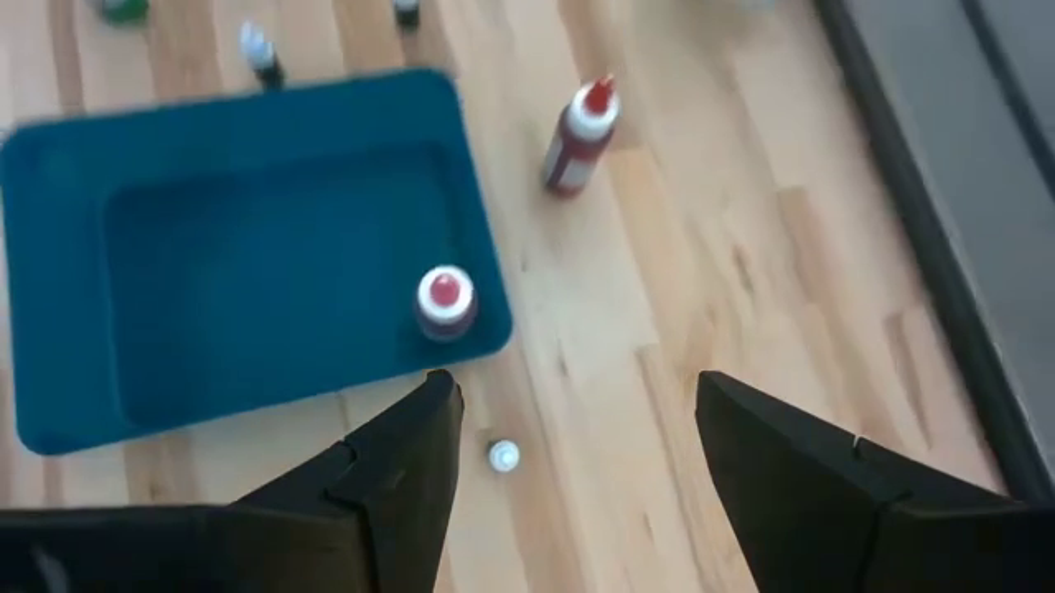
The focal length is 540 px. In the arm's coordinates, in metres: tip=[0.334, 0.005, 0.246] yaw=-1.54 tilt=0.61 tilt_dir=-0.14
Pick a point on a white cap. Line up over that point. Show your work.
White cap: at (503, 455)
Going straight down, the gripper lands at: (498, 418)
Gap right in the picture ≈ 0.001 m
Gap up in the picture ≈ -0.023 m
Picture right, in the arm's axes = (cos(yaw), sin(yaw)) = (cos(-1.54), sin(-1.54)) = (0.031, -1.000)
Picture up, in the arm's axes = (-sin(yaw), cos(yaw)) = (1.000, 0.031)
Move = gap right × picture right + gap up × picture up = 0.001 × (0.031, -1.000) + (-0.023) × (1.000, 0.031) = (-0.023, -0.002) m
New position = tip + move = (0.334, 0.005) + (-0.023, -0.002) = (0.311, 0.003) m
Length of the move = √((-0.023)² + (-0.002)²) = 0.023 m
Lined up already (within 0.02 m)? 0.023 ≥ 0.02, so no
